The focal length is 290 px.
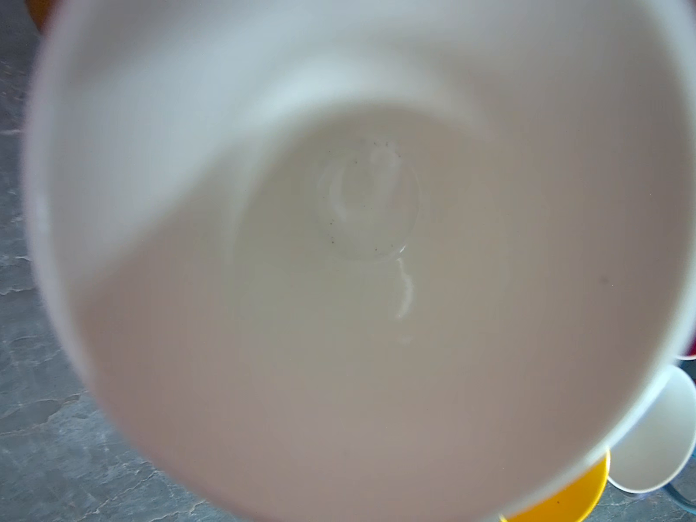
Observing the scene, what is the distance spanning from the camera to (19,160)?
20.9 centimetres

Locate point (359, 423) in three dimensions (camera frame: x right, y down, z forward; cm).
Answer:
(0.3, 3.3, 6.4)

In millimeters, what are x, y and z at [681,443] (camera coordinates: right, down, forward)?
(238, 121, 201)

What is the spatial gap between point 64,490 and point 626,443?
1.414ft

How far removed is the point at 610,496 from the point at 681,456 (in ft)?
0.521

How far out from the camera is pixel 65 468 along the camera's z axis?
0.757ft

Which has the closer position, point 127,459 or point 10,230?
point 10,230

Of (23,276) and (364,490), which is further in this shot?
(23,276)

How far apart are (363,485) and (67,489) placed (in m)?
0.302

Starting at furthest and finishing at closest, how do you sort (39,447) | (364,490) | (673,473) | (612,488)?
(612,488) → (39,447) → (673,473) → (364,490)

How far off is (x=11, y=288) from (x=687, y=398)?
0.482m

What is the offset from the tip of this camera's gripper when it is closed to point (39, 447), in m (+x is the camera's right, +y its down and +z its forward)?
(-0.233, 0.081, 0.131)

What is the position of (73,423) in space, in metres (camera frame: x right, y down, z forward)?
(-0.207, 0.115, 0.229)

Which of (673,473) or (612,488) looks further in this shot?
(612,488)

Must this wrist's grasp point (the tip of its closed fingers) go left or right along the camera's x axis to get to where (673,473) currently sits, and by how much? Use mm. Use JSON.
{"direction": "right", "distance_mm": 226}

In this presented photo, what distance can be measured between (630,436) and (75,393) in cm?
42.5

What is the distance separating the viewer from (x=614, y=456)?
0.212 metres

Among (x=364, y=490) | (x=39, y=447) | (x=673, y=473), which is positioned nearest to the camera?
(x=364, y=490)

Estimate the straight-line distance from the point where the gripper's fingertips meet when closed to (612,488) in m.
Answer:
0.394

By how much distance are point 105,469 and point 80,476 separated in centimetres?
1.8

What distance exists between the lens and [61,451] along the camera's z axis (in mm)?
229

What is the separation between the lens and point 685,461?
0.198 m

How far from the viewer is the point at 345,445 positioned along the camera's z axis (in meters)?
0.078

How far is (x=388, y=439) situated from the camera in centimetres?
6.3

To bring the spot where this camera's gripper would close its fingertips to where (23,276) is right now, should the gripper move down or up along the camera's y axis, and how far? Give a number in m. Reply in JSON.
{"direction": "up", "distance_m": 0.039}

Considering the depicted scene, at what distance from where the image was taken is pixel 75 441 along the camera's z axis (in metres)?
0.230

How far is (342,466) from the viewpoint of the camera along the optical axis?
0.071 metres
